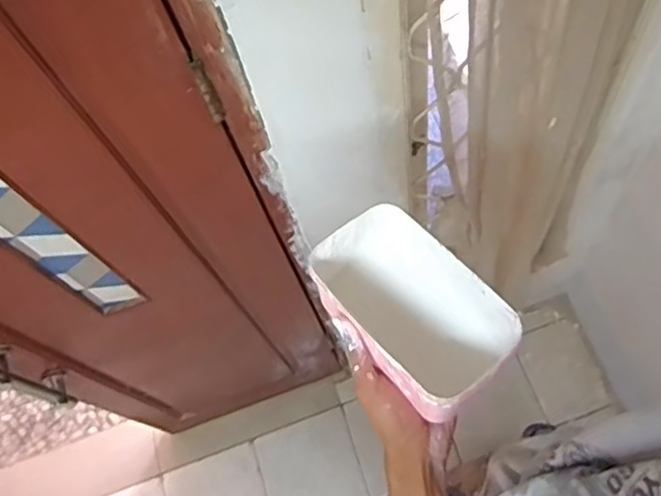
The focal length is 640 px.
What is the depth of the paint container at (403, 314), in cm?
60.9
